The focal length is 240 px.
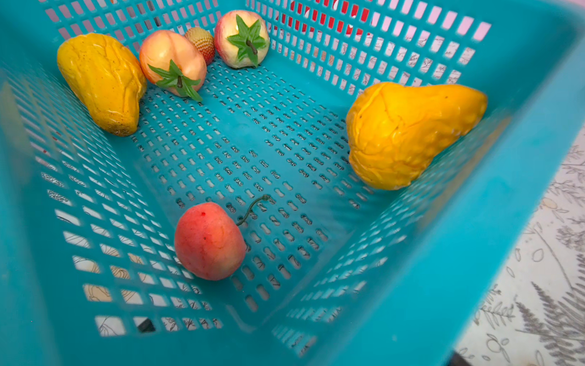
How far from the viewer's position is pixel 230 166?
207 mm

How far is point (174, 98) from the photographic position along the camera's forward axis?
256mm

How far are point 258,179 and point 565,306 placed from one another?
8.40 inches

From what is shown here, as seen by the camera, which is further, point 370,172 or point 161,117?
point 161,117

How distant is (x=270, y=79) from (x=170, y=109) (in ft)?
0.372

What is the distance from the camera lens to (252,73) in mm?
286

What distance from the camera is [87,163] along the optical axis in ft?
0.436

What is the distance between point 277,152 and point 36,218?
0.543 ft

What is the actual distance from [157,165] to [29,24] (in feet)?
0.511

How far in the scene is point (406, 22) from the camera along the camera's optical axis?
0.190m

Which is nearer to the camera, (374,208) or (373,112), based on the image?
(373,112)

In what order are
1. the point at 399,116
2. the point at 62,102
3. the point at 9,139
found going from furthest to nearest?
the point at 62,102 > the point at 399,116 > the point at 9,139

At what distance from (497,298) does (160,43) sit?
1.026 feet

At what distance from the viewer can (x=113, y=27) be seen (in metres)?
0.243

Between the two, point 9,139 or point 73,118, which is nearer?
point 9,139

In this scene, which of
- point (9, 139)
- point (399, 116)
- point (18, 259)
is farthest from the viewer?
point (399, 116)

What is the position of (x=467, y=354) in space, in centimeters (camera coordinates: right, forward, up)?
(9.8, 13.6, -9.0)

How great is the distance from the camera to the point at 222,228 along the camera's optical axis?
13.2 centimetres

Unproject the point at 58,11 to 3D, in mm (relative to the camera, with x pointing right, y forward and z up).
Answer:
(-212, 213, 145)

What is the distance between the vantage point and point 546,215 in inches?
7.36

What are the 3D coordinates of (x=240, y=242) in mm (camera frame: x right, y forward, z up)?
(-31, 140, -33)

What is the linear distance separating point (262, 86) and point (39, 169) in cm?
21.6

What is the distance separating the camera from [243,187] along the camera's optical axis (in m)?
0.194
